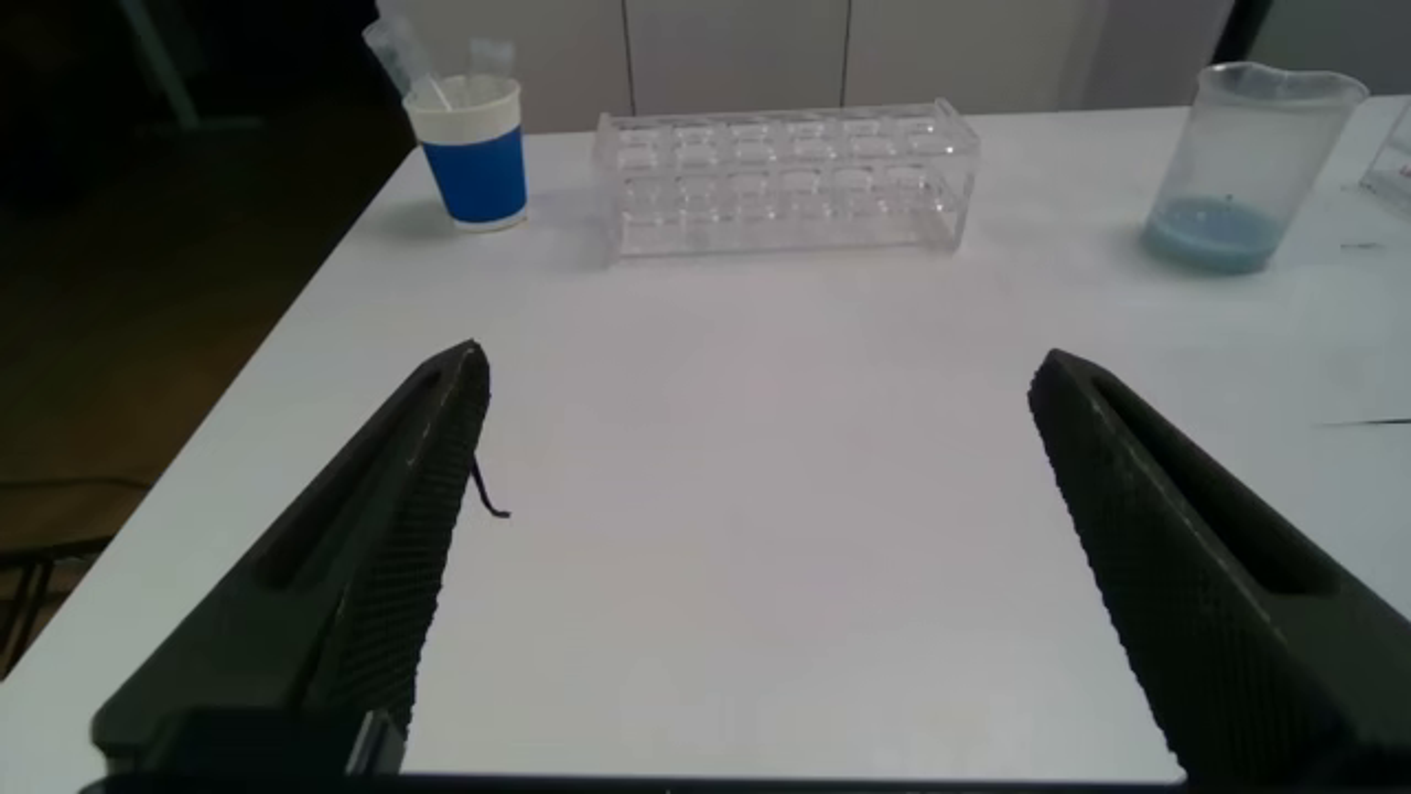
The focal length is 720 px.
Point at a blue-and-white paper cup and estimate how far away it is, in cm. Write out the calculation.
Pixel: (468, 133)
Edges: (460, 77), (470, 231)
Size in pixels = √((470 − 460)² + (231 − 77)²) = 154 px
Physical size ≈ 10.7 cm
Depth = focal length × physical size ÷ size in pixels = 720 × 10.7 ÷ 154 = 50.0 cm
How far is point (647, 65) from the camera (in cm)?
127.6
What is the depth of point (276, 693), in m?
0.061
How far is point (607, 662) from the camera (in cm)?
26.5
